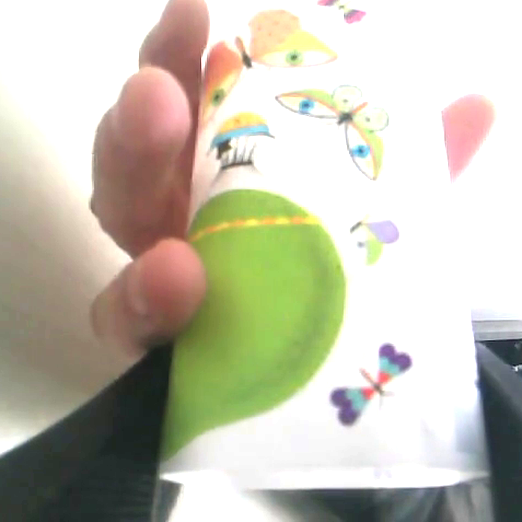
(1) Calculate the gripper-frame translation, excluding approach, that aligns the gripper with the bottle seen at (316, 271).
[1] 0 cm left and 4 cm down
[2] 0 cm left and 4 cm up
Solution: 2
